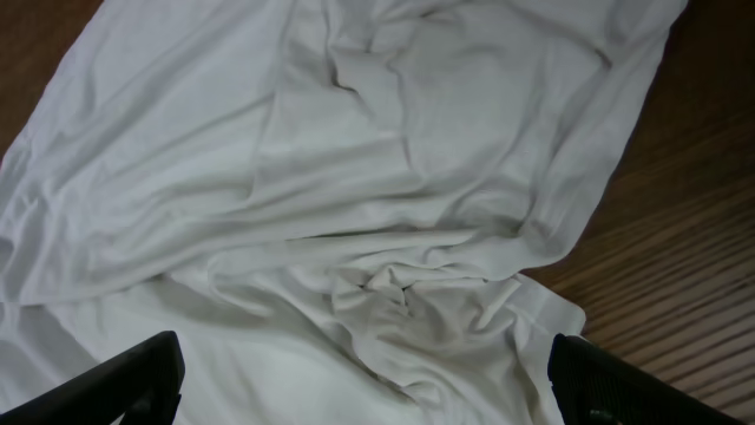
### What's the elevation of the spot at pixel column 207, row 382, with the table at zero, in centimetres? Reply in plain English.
Its height is 0.0 cm.

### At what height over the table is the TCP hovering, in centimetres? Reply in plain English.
The tips are 14.3 cm up.

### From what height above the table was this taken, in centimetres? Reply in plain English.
It's 23.7 cm up.

